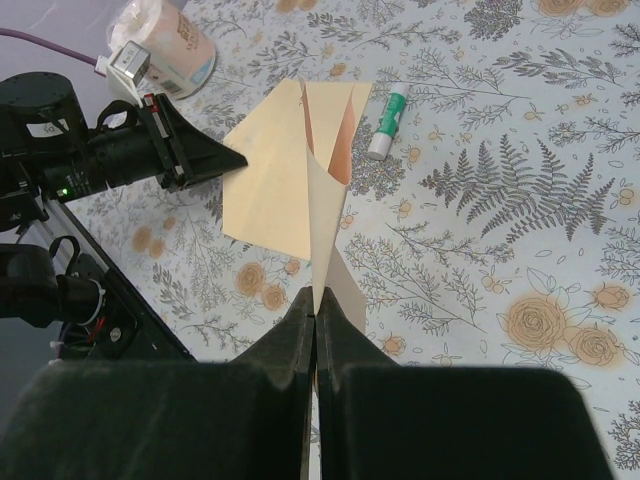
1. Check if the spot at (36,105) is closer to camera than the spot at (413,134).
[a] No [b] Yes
b
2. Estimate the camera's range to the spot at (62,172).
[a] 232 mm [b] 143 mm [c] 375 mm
c
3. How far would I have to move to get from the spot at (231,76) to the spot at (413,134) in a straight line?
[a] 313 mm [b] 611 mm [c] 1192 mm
a
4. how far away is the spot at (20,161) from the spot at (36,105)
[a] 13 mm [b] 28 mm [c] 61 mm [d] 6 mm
c
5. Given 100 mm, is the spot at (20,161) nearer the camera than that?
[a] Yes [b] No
b
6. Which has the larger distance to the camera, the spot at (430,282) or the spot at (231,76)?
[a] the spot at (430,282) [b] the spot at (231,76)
b
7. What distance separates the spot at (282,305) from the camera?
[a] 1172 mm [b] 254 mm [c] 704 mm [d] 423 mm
d
